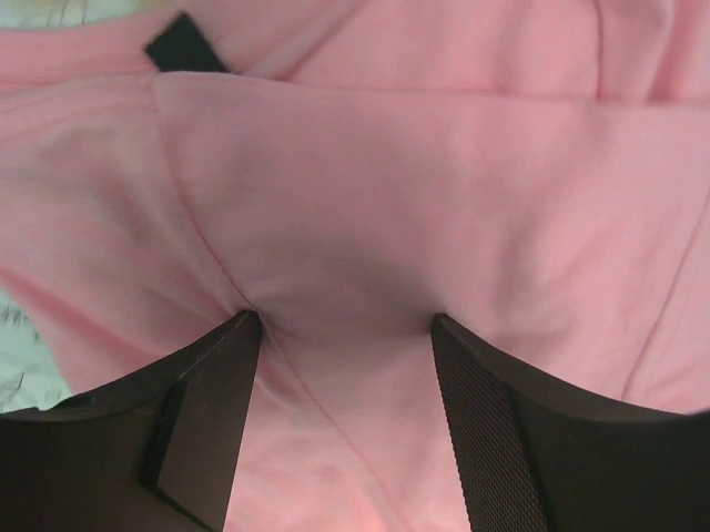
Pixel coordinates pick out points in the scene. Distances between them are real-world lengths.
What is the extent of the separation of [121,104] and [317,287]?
3.01 inches

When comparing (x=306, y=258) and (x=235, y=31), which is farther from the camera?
(x=306, y=258)

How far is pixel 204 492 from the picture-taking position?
0.096 m

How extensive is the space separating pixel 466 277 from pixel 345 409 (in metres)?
0.067

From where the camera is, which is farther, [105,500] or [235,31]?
[235,31]

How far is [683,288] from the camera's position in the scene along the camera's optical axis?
0.476 feet

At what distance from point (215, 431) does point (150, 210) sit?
6.8 centimetres

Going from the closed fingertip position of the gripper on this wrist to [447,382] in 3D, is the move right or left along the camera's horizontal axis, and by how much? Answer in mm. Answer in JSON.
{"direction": "right", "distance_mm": 30}

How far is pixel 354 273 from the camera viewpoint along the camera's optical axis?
0.139 metres

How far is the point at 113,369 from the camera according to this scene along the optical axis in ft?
0.489

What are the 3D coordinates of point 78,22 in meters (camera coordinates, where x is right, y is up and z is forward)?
(-0.070, 0.065, 0.113)

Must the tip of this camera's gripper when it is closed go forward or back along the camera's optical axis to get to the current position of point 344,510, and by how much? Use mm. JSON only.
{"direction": "forward", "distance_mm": 30}

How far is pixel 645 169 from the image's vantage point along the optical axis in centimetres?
12.9

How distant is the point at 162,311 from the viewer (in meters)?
0.144

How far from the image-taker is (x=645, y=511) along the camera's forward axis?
47mm

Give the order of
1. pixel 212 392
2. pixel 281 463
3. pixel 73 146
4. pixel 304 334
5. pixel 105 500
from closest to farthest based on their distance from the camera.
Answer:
pixel 105 500, pixel 212 392, pixel 73 146, pixel 304 334, pixel 281 463

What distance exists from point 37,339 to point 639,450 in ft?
0.568

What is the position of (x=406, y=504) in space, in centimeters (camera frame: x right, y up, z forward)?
(2.5, -9.6, 17.7)

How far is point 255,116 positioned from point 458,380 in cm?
9.0

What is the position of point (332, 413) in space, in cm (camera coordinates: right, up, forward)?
(-0.5, -5.4, 16.3)

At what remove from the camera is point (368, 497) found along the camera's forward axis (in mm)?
177

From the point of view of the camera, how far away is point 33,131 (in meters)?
0.120

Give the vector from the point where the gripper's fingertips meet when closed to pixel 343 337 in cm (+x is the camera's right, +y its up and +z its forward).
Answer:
(0.0, -0.5, 0.1)

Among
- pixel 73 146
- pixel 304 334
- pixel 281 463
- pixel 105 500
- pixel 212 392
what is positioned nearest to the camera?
pixel 105 500

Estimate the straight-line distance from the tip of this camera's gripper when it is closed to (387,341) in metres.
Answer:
0.017
